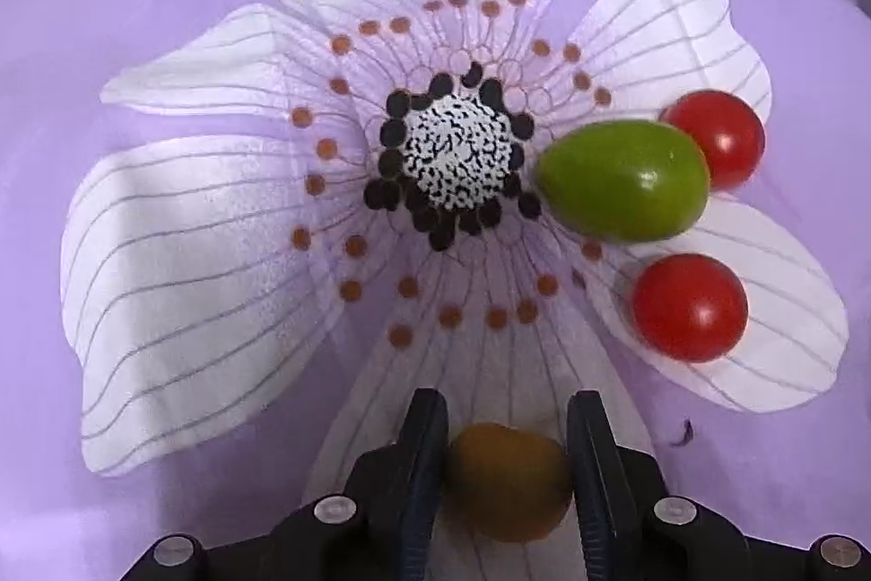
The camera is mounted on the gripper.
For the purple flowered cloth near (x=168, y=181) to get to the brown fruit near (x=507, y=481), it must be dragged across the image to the right.
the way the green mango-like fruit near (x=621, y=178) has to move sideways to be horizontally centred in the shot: left.
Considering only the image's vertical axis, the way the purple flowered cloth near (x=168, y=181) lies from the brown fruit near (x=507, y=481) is up.
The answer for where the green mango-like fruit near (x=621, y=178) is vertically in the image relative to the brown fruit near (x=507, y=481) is up.
